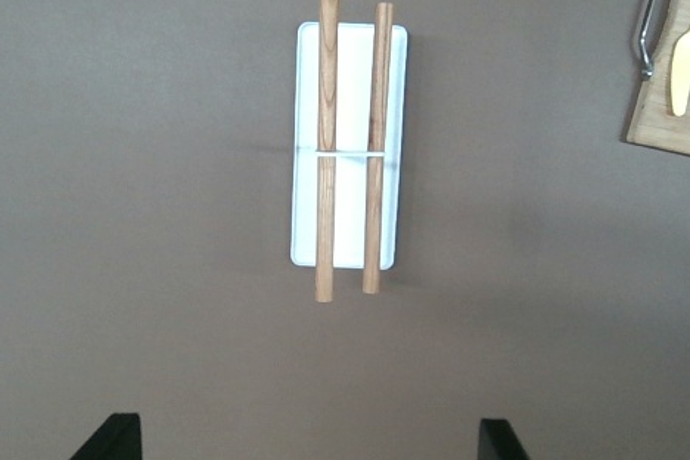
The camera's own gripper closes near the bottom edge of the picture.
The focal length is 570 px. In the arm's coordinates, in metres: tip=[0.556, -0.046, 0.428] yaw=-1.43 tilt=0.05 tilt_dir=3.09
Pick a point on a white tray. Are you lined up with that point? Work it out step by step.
White tray: pixel (357, 37)
Going straight down, the gripper lands at: (340, 241)
Gap right in the image ≈ 0.020 m
Gap up in the image ≈ 0.191 m
Image right, in the arm's axes = (cos(yaw), sin(yaw)) = (cos(-1.43), sin(-1.43)) = (0.140, -0.990)
Image up, in the arm's axes = (-sin(yaw), cos(yaw)) = (0.990, 0.140)
Move = gap right × image right + gap up × image up = 0.020 × (0.140, -0.990) + 0.191 × (0.990, 0.140) = (0.192, 0.007) m
New position = tip + move = (0.556, -0.046) + (0.192, 0.007) = (0.748, -0.039) m
Length of the move = √(0.192² + 0.007²) = 0.192 m
Lined up (within 0.02 m)? 0.192 ≥ 0.02, so no
